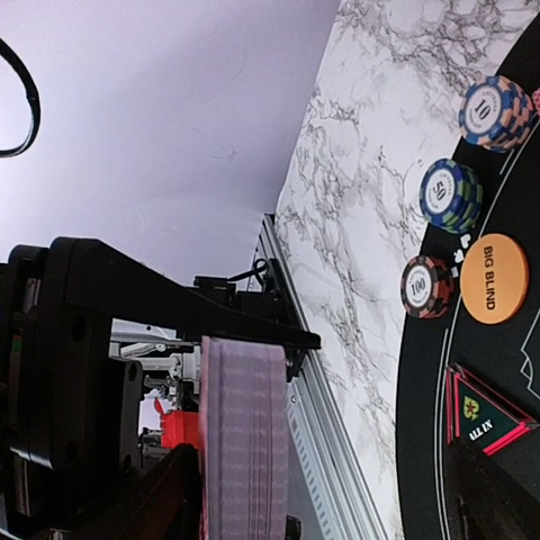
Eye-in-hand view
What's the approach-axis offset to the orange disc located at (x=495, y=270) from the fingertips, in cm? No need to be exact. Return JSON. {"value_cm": 11}
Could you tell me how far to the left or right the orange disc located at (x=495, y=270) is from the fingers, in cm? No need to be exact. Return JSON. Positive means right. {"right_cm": 9}
